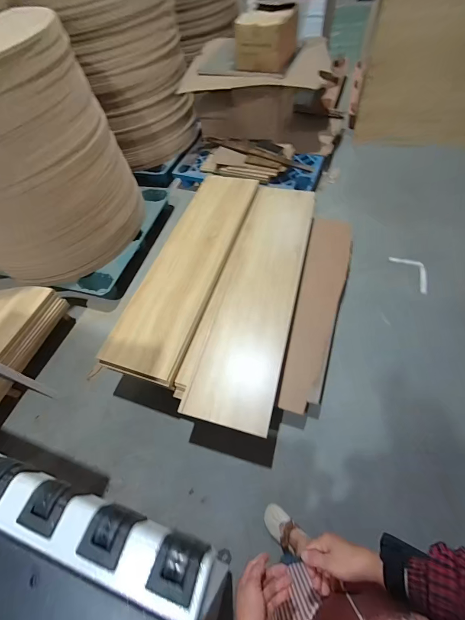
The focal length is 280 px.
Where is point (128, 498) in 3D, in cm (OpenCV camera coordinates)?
(-43.4, 78.4, 115.3)

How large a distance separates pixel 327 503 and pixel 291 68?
2.332 meters

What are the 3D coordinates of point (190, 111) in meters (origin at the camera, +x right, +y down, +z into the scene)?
(-0.316, -1.496, 2.090)

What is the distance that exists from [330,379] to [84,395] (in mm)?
1221

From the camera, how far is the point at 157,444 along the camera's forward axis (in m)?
1.248

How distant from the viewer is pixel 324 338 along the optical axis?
4.157 ft

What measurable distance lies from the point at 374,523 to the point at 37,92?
87.47 inches

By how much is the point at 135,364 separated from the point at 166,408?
324 mm

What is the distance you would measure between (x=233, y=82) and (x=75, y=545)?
2.291 m

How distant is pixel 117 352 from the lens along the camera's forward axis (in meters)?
1.231

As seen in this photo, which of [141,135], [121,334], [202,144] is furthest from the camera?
[202,144]

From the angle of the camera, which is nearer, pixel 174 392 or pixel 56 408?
pixel 174 392

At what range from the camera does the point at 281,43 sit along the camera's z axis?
1.534 metres

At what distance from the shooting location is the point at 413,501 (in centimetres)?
110.9

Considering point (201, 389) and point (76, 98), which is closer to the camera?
point (201, 389)

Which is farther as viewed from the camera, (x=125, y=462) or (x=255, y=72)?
(x=255, y=72)

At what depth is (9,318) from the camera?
1.347 meters

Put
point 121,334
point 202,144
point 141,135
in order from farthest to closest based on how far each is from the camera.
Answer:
point 202,144 → point 141,135 → point 121,334

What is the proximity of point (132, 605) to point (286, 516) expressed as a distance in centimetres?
89.4

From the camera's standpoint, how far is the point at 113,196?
1629 millimetres

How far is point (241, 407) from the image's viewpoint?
3.560 ft

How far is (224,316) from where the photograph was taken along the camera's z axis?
1307 mm

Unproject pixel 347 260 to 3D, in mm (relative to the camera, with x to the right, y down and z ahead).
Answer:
(636, -271, 1527)
